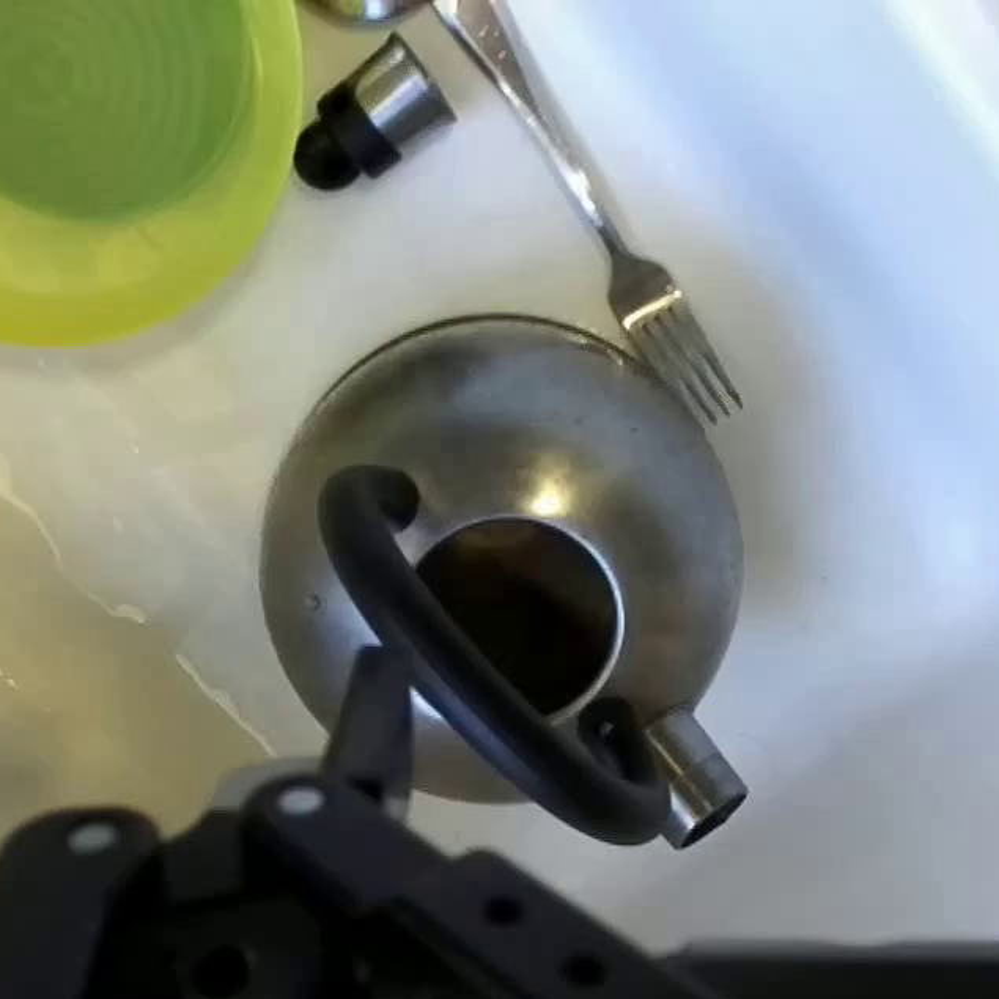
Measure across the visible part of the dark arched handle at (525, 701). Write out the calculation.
Actual size ~ 13.1 cm
Edge pixels: (324, 489), (652, 836)
Size in pixels = sqrt((652 - 324)**2 + (836 - 489)**2) = 477 px
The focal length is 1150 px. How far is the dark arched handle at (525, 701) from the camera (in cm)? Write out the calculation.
Depth = focal length * actual size / size in pixels = 1150 * 13.1 / 477 = 31.6 cm
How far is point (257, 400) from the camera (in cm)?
48.5
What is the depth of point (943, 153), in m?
0.343
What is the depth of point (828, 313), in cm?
47.6
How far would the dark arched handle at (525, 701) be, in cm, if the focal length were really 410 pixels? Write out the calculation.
Depth = focal length * actual size / size in pixels = 410 * 13.1 / 477 = 11.3 cm
